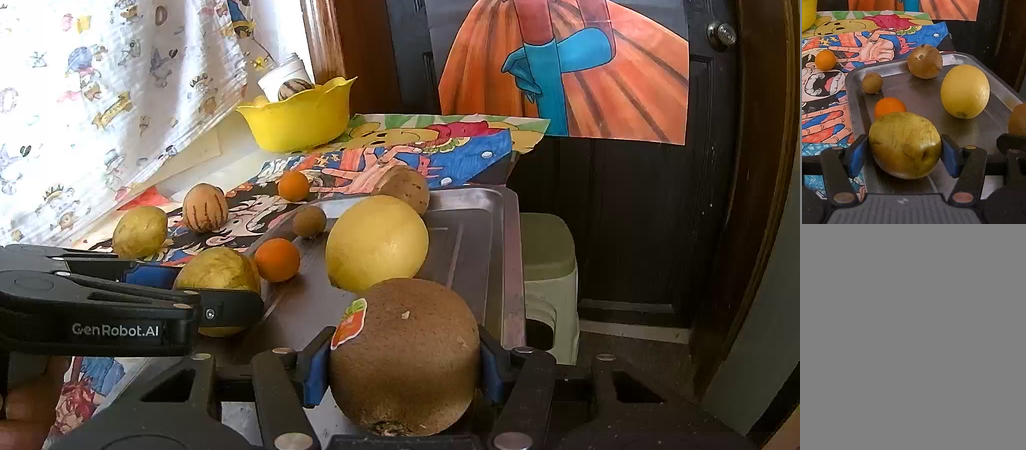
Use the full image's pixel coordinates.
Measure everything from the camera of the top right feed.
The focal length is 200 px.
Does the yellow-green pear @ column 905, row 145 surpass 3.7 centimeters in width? Yes
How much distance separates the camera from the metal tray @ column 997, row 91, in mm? 255 millimeters from the camera.
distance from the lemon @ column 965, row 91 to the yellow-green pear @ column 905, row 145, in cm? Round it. It's about 10 centimeters.
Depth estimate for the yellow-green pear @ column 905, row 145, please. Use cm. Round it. Approximately 12 centimeters.
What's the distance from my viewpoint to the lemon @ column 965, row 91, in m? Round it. The depth is 0.19 meters.
